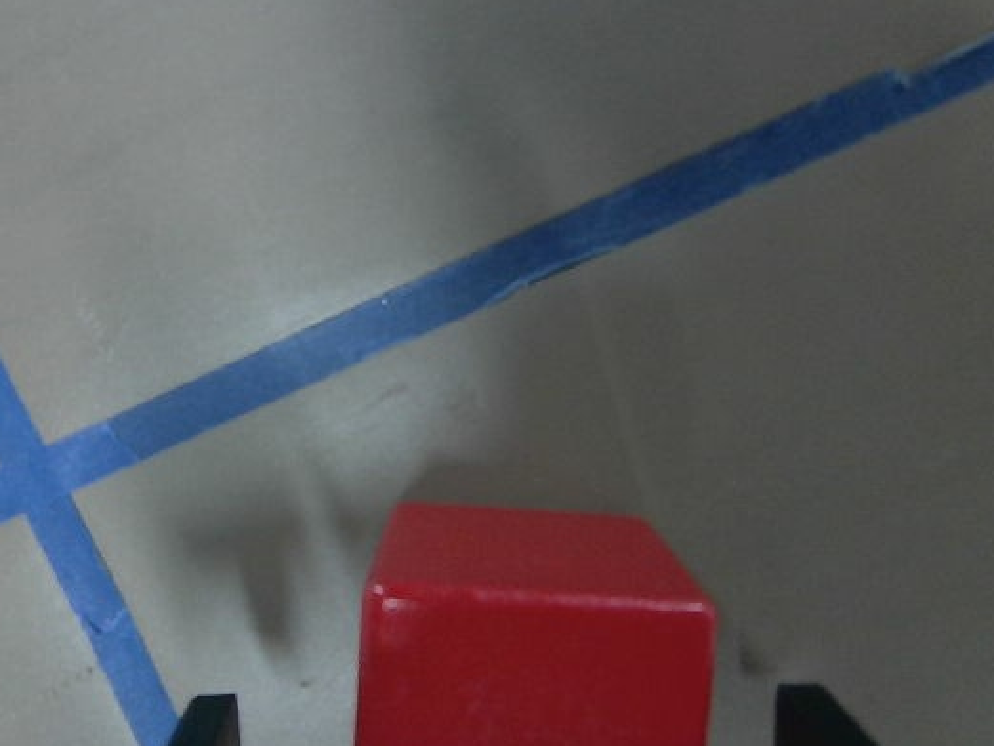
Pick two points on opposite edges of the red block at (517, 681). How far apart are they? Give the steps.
True size ≈ 4.9 cm
Opposite edges: (357, 673), (712, 691)
Apparent size = √((712 - 357)² + (691 - 673)²) = 355 px
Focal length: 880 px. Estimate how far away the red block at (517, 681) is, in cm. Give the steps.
Depth = focal length · true size / apparent size = 880 · 4.9 / 355 = 12.1 cm
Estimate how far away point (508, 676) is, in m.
0.121
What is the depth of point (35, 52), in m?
0.164
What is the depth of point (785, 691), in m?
0.142
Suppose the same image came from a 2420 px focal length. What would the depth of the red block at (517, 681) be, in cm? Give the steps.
Depth = focal length · true size / apparent size = 2420 · 4.9 / 355 = 33.4 cm
